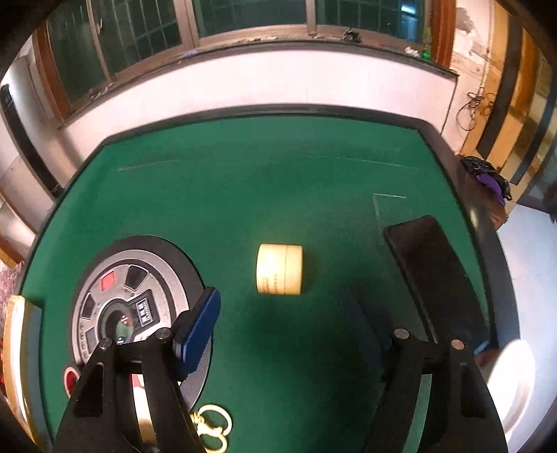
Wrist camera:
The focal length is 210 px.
Query: When you look at this picture and think about how far things are from the camera, which would you say is nearer, the spot at x=209, y=175 or the black phone at x=435, y=272?
Result: The black phone at x=435, y=272
Query: Quick check: how far is the cream jar at x=279, y=269 from the spot at x=180, y=169?
Result: 223 millimetres
Query: Please report the distance between the lens and the cream jar at x=279, y=269.
Result: 145 millimetres
Query: So which is further, the spot at x=342, y=106 or the spot at x=423, y=278?
Result: The spot at x=342, y=106
